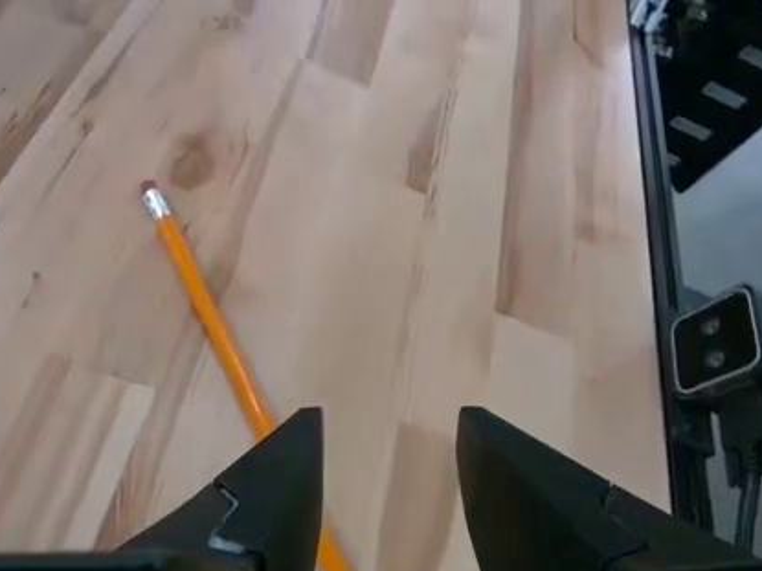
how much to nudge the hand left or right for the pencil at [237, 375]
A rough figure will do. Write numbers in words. Left five centimetres
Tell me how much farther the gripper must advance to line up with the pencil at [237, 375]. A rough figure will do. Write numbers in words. Eleven centimetres
